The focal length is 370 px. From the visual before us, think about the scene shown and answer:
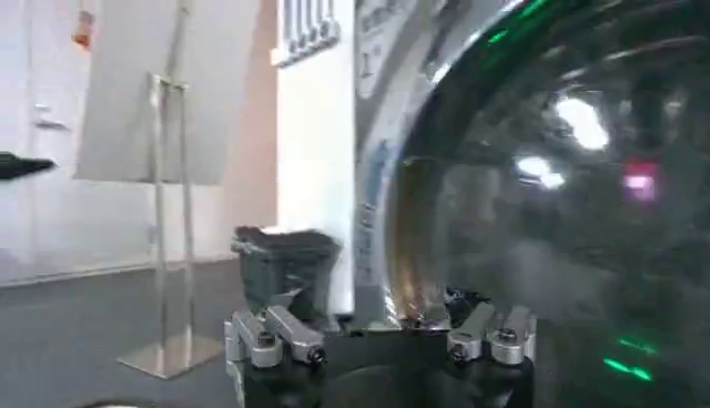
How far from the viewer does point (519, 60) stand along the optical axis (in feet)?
1.19

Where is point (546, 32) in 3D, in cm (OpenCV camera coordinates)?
(17.3, -16.5, 33.6)

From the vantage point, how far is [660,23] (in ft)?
0.93

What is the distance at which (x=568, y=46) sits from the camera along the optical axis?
0.33 metres

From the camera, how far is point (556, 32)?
13.07 inches

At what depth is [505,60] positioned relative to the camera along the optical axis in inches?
14.45

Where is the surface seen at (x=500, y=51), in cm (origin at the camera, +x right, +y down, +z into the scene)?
(14.1, -15.9, 36.4)

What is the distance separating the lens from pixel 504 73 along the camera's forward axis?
0.38 meters

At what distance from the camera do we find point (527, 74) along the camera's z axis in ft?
1.20

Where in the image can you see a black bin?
(290, 261)

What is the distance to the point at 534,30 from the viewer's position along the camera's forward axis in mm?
339
